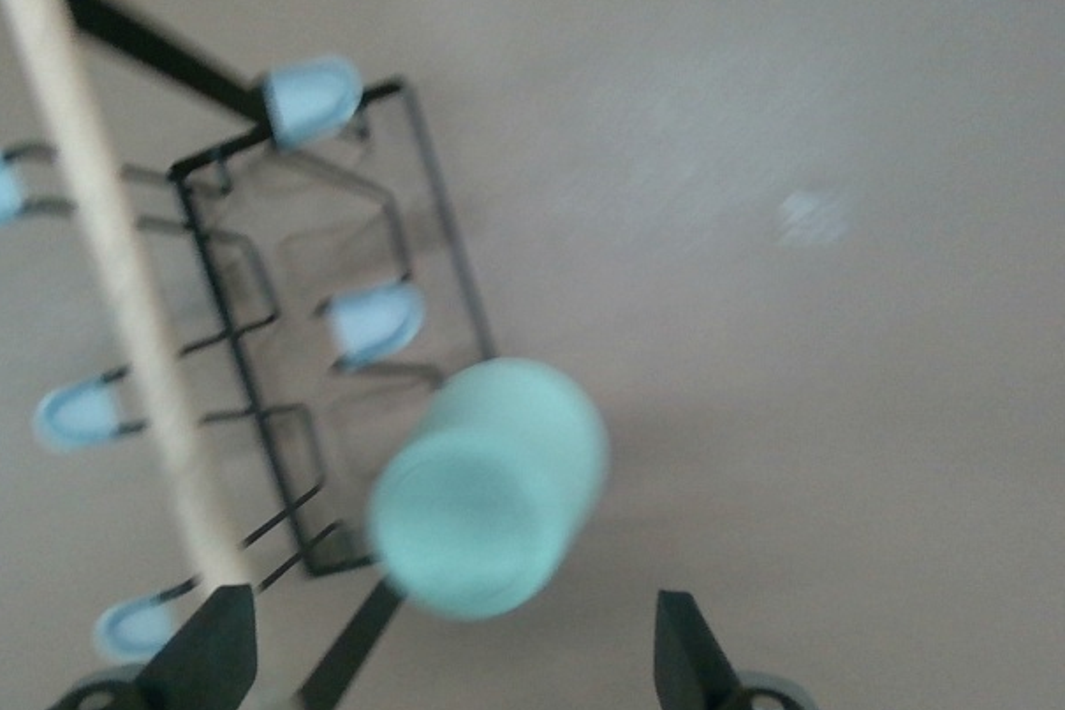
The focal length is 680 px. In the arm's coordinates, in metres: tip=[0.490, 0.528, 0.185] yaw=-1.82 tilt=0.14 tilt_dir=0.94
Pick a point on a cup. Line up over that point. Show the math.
Cup: at (488, 488)
Spot straight below the gripper: (485, 550)
Offset right in the image ≈ 0.002 m
Offset up in the image ≈ 0.018 m
Image right, in the arm's axes = (cos(yaw), sin(yaw)) = (cos(-1.82), sin(-1.82)) = (-0.247, -0.969)
Image up, in the arm's axes = (-sin(yaw), cos(yaw)) = (0.969, -0.247)
Move = offset right · image right + offset up · image up = 0.002 · (-0.247, -0.969) + 0.018 · (0.969, -0.247) = (0.017, -0.006) m
New position = tip + move = (0.490, 0.528) + (0.017, -0.006) = (0.507, 0.522) m
Distance to move = √(0.017² + (-0.006)²) = 0.018 m
Lined up already (within 0.02 m)? 0.018 < 0.02, so yes
